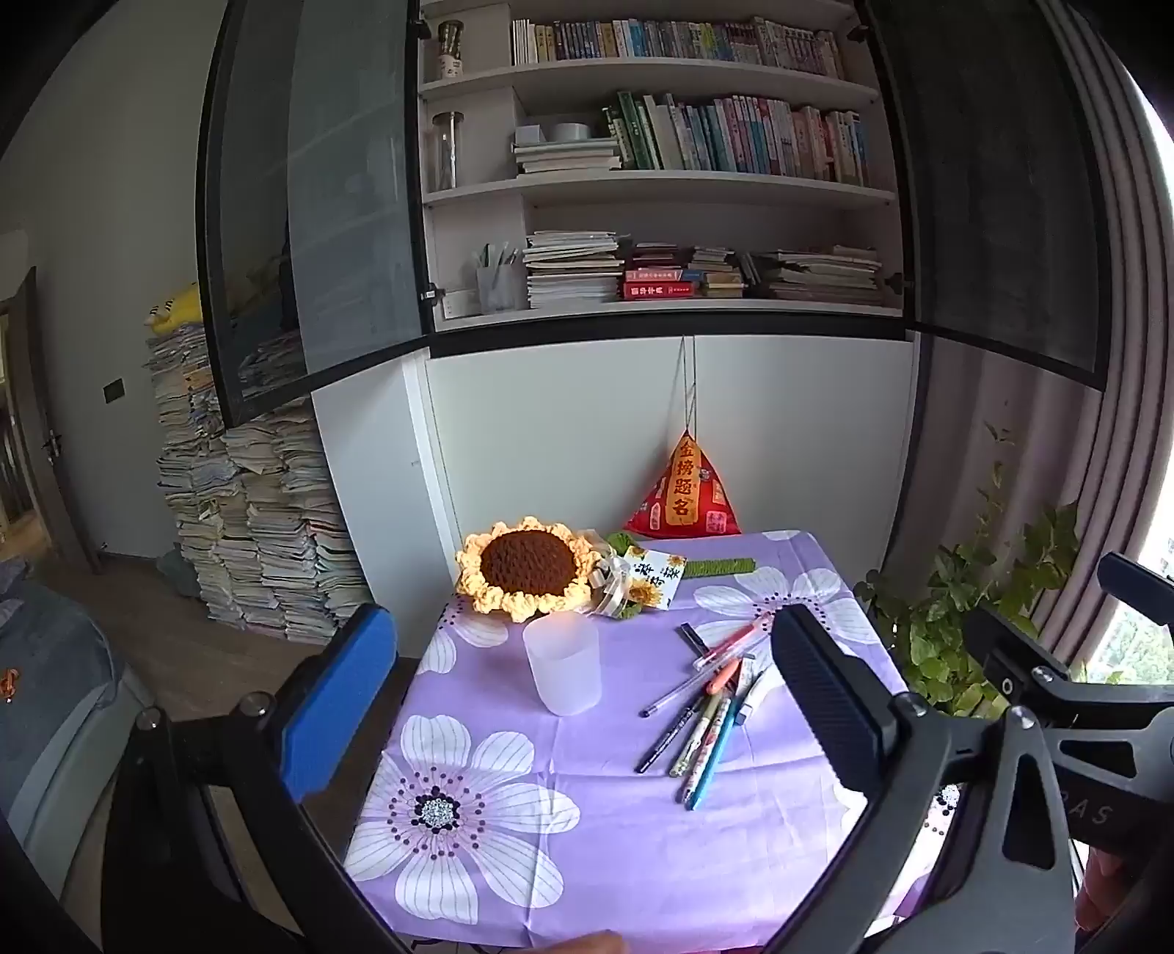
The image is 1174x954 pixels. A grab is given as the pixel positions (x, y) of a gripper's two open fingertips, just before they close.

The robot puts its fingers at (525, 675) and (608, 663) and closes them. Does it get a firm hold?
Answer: Yes

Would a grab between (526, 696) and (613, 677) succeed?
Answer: No

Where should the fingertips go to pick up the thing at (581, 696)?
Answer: [[522, 662], [607, 649]]

